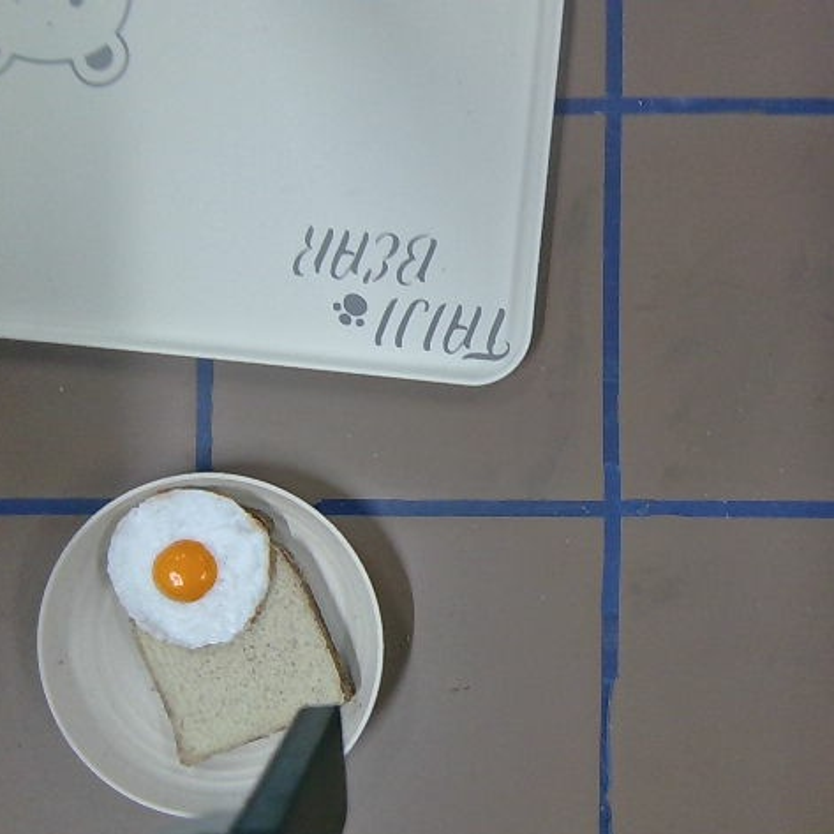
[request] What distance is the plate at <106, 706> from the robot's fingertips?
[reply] 42.8 centimeters away.
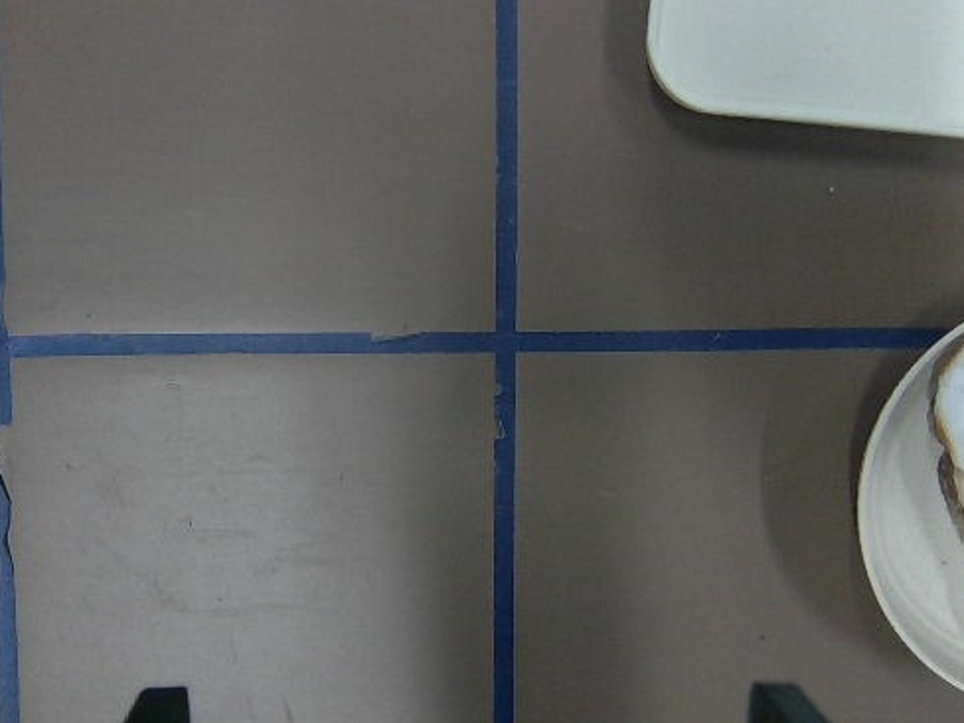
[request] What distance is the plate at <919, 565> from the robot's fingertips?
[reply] 37.0 centimeters away.
